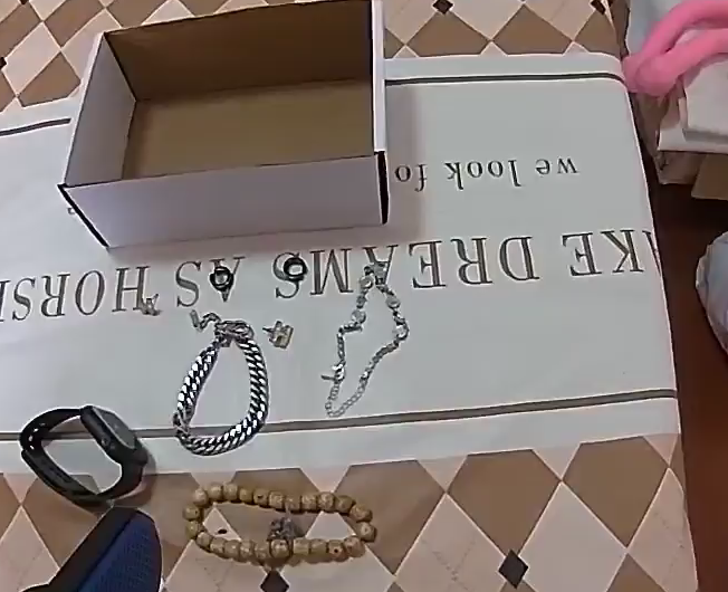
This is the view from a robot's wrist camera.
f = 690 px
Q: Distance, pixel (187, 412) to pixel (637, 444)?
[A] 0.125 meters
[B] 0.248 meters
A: [B] 0.248 meters
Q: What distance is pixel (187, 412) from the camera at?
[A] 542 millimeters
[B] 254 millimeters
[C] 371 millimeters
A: [C] 371 millimeters
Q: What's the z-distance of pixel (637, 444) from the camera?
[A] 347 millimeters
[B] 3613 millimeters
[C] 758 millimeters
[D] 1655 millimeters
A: [A] 347 millimeters
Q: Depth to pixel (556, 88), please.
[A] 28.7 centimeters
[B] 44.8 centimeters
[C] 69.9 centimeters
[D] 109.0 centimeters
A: [B] 44.8 centimeters
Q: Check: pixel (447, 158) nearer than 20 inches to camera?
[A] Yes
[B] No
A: [A] Yes
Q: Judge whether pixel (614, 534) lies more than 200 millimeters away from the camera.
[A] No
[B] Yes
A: [B] Yes
